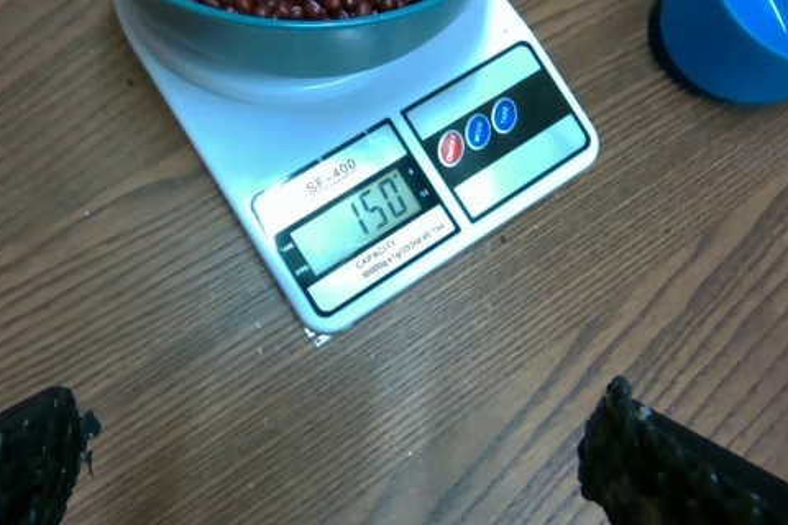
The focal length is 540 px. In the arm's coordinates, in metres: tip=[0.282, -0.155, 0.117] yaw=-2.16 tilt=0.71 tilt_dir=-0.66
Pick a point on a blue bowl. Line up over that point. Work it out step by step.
Blue bowl: pixel (286, 48)
Spot straight below the gripper: (324, 391)
Offset right in the image ≈ -0.015 m
Offset up in the image ≈ 0.100 m
Image right, in the arm's axes = (cos(yaw), sin(yaw)) = (cos(-2.16), sin(-2.16)) = (-0.556, -0.831)
Image up, in the arm's axes = (-sin(yaw), cos(yaw)) = (0.831, -0.556)
Move = offset right × image right + offset up × image up = -0.015 × (-0.556, -0.831) + 0.100 × (0.831, -0.556) = (0.091, -0.043) m
Goal = tip + move = (0.282, -0.155) + (0.091, -0.043) = (0.373, -0.198) m
Distance to move = √(0.091² + (-0.043)²) = 0.101 m
Lined up already (within 0.02 m)? 0.101 ≥ 0.02, so no
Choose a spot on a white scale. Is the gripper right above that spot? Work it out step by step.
White scale: pixel (373, 164)
Spot straight below the gripper: (324, 391)
Offset right in the image ≈ 0.018 m
Offset up in the image ≈ 0.089 m
Image right, in the arm's axes = (cos(yaw), sin(yaw)) = (cos(-2.16), sin(-2.16)) = (-0.556, -0.831)
Image up, in the arm's axes = (-sin(yaw), cos(yaw)) = (0.831, -0.556)
Move = offset right × image right + offset up × image up = 0.018 × (-0.556, -0.831) + 0.089 × (0.831, -0.556) = (0.064, -0.064) m
Goal = tip + move = (0.282, -0.155) + (0.064, -0.064) = (0.346, -0.219) m
Distance to move = √(0.064² + (-0.064)²) = 0.091 m
Lined up (within 0.02 m)? 0.091 ≥ 0.02, so no
